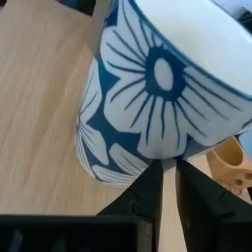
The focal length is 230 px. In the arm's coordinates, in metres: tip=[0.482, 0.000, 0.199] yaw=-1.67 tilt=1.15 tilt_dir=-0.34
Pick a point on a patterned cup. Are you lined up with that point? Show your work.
Patterned cup: pixel (164, 91)
Where the gripper would land if lowered vertically: (166, 168)
Error right in the picture ~ -0.023 m
Error up in the picture ~ 0.006 m
Picture right, in the arm's axes = (cos(yaw), sin(yaw)) = (cos(-1.67), sin(-1.67)) = (-0.099, -0.995)
Picture up, in the arm's axes = (-sin(yaw), cos(yaw)) = (0.995, -0.099)
Move = error right * picture right + error up * picture up = -0.023 * (-0.099, -0.995) + 0.006 * (0.995, -0.099) = (0.008, 0.022) m
Target = tip + move = (0.482, 0.000) + (0.008, 0.022) = (0.490, 0.022) m
Length of the move = sqrt(0.008**2 + 0.022**2) = 0.023 m
Lined up (within 0.02 m)? 0.023 >= 0.02, so no
